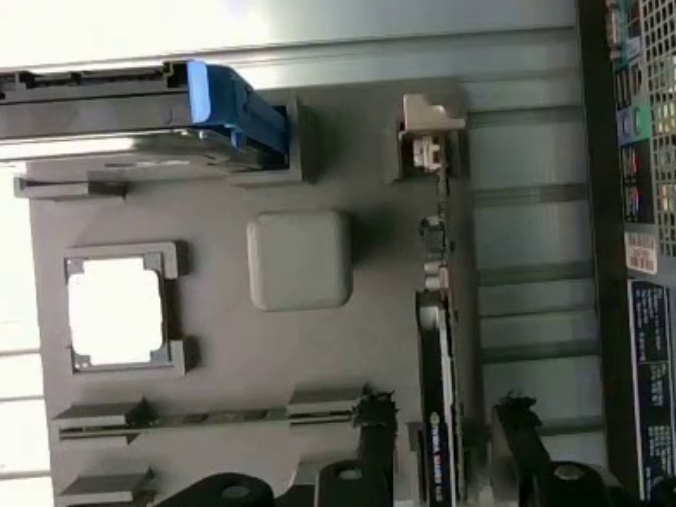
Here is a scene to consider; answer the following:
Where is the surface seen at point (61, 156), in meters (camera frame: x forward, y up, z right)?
(0.198, 0.028, -0.077)

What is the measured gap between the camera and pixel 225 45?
343 mm

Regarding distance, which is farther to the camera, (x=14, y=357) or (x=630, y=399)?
(x=14, y=357)

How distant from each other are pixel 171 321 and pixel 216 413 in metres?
0.050

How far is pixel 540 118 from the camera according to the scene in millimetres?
328

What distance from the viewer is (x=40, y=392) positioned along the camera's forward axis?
36.6cm

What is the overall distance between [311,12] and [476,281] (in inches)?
6.22

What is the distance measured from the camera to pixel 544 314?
335mm

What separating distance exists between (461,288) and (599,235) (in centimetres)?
7.2

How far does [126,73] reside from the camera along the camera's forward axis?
19.0 cm

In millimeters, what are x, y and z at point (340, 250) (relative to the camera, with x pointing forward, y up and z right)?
(198, 1, 1)

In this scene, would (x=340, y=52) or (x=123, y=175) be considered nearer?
(x=123, y=175)

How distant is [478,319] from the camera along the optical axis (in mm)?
337

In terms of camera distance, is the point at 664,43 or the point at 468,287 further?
the point at 468,287

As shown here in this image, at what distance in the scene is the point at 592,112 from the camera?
31.2cm

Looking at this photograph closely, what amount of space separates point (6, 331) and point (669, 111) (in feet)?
1.094

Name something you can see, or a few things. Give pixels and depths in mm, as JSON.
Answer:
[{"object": "gpu", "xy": [437, 354], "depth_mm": 261}]

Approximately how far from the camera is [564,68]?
324 millimetres
